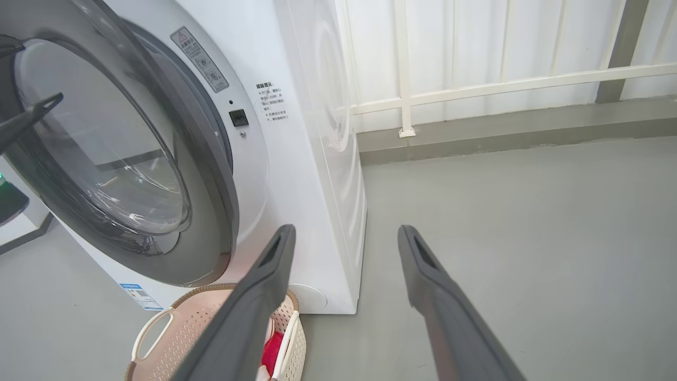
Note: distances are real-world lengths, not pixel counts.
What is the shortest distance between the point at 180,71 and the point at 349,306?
49.0 cm

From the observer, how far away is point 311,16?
15.38 inches

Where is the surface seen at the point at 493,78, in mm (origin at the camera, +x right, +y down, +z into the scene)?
(660, -459, 1049)

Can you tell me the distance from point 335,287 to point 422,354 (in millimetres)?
197

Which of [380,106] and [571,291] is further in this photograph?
[380,106]

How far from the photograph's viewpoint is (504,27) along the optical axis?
0.95 m

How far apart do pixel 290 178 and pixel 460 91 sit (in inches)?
37.86

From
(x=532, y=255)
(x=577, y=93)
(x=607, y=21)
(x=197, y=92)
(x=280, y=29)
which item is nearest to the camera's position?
(x=280, y=29)

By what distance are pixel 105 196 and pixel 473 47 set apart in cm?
125.2

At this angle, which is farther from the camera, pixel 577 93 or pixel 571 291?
pixel 577 93

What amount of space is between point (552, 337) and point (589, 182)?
1.948ft

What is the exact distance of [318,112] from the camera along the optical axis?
1.268ft

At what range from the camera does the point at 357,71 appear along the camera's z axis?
1.11m

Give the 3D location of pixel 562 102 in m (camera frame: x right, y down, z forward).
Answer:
(1.020, -0.388, 1.108)

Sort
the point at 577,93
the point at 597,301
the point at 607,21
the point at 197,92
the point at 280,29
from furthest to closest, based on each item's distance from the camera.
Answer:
1. the point at 577,93
2. the point at 607,21
3. the point at 597,301
4. the point at 197,92
5. the point at 280,29

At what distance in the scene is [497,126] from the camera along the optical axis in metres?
1.11

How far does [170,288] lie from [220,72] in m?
0.52

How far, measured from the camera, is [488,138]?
105.6 centimetres

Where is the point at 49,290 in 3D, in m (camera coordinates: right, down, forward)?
(-1.038, 0.371, 0.894)

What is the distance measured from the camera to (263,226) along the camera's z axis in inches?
17.20

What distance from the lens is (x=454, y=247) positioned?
667mm

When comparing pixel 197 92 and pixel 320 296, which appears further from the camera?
pixel 320 296

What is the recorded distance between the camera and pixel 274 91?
0.31m
